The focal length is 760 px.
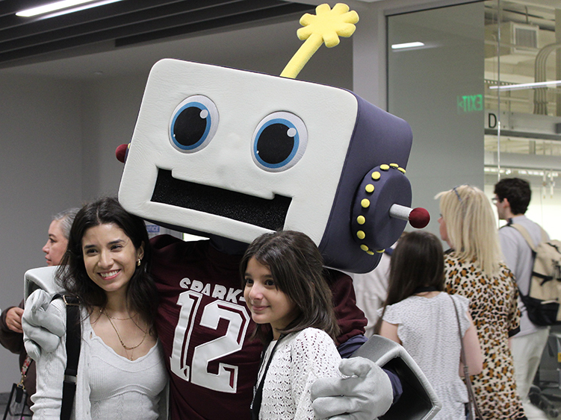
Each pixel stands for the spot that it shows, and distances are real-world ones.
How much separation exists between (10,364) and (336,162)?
565cm

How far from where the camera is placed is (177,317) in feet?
6.62

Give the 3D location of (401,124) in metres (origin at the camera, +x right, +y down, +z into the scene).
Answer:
(0.31, -0.22, 1.94)

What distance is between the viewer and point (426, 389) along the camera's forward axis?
5.64 feet

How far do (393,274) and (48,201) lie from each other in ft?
15.5

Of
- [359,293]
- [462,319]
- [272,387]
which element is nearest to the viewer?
[272,387]

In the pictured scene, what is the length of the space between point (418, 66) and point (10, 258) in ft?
13.1

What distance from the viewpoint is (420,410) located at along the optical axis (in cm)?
175

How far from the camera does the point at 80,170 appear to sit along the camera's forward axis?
730cm

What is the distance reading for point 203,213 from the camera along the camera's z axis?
1.83 metres

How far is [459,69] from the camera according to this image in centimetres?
452

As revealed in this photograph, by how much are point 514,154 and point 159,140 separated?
316 cm

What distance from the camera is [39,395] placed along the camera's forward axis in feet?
6.28

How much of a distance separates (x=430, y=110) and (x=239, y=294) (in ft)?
9.59

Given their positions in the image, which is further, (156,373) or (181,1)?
(181,1)

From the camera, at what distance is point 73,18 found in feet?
16.8

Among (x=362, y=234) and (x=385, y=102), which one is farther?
(x=385, y=102)

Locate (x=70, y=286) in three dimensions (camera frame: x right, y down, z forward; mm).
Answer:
(-584, 212, 2081)

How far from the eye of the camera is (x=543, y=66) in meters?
4.42

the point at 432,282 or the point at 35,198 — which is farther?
the point at 35,198

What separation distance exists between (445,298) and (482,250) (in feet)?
1.42

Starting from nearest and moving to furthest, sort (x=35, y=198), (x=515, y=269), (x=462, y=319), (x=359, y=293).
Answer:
1. (x=462, y=319)
2. (x=359, y=293)
3. (x=515, y=269)
4. (x=35, y=198)

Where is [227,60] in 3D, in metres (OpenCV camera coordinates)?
(-0.45, -1.27, 6.36)
